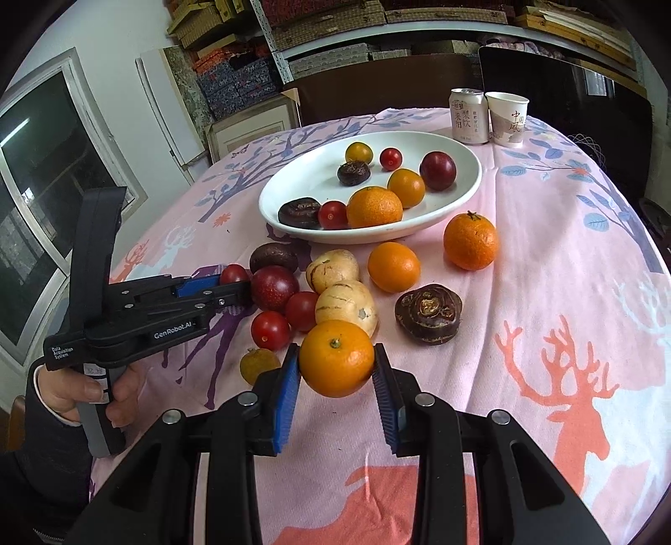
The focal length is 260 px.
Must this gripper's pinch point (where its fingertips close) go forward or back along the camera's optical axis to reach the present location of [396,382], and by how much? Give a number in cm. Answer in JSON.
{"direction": "back", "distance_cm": 4.2}

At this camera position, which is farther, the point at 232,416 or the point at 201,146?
the point at 201,146

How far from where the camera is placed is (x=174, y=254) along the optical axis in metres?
0.342

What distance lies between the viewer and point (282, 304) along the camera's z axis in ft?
0.624

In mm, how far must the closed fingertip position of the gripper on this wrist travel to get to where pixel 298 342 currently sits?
61

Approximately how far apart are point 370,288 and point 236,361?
0.398 feet

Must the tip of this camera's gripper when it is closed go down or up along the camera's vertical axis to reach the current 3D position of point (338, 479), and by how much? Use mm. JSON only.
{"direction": "down", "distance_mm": 70}

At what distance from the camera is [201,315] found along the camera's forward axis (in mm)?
141

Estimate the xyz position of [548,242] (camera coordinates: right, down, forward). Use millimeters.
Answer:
(185, -38, 168)

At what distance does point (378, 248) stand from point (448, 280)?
60mm

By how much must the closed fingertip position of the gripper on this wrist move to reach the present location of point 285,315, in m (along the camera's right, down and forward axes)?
(-0.038, -0.015, 0.054)

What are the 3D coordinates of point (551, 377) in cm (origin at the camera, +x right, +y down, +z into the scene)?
(13.3, 5.7, 11.2)

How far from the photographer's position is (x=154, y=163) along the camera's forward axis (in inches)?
41.13

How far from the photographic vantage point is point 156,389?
186 millimetres

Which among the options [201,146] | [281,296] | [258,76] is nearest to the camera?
[281,296]

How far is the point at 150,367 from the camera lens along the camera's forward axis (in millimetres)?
207

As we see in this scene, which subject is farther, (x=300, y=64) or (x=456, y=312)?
(x=300, y=64)

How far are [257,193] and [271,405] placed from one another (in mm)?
373

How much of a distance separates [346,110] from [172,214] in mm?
960

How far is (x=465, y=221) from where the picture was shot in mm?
170

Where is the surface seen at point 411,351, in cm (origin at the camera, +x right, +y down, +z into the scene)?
(4.7, 4.2, 15.7)

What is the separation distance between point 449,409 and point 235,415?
0.219 feet

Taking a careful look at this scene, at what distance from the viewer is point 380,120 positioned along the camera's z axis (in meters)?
0.482

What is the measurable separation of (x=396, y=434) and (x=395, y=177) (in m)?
0.220

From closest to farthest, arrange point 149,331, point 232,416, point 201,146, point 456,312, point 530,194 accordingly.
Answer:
point 232,416
point 149,331
point 456,312
point 530,194
point 201,146

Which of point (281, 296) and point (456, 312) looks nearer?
point (456, 312)

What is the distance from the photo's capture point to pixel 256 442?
6.2cm
